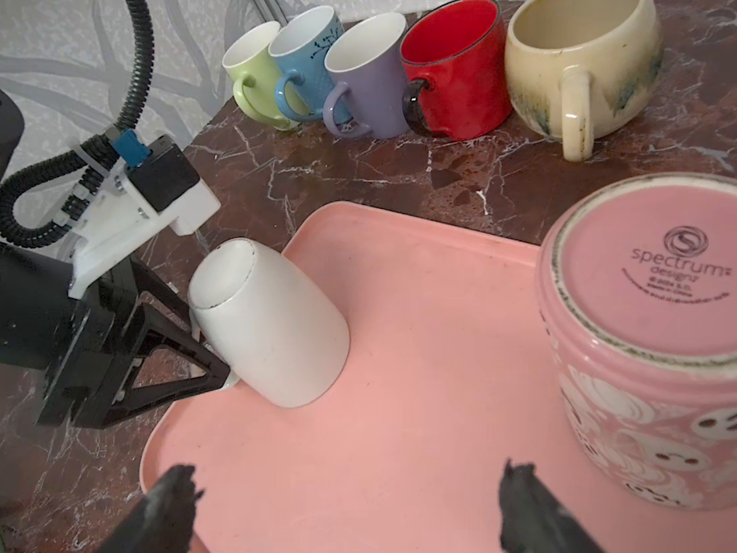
which object is closer to the fingertips, the white mug at 267,316 or the handle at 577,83? pick one please.
[a] the white mug [b] the handle

[a] the white mug

Which of the two, the pink ghost-print mug at 697,297 or the pink tray at 346,527, is farther from the gripper's fingertips right now?
[a] the pink ghost-print mug [b] the pink tray

[b] the pink tray

